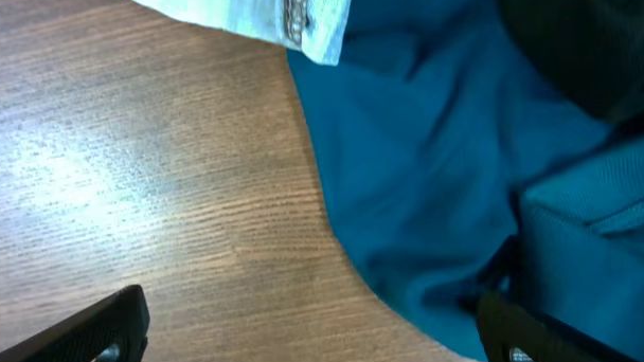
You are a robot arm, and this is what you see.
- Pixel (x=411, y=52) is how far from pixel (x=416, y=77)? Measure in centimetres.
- 1.1 cm.
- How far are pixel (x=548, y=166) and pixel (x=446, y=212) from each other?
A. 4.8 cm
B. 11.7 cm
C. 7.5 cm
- A
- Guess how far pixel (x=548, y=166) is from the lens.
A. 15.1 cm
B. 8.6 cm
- A
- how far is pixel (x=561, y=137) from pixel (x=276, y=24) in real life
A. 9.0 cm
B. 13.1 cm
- B
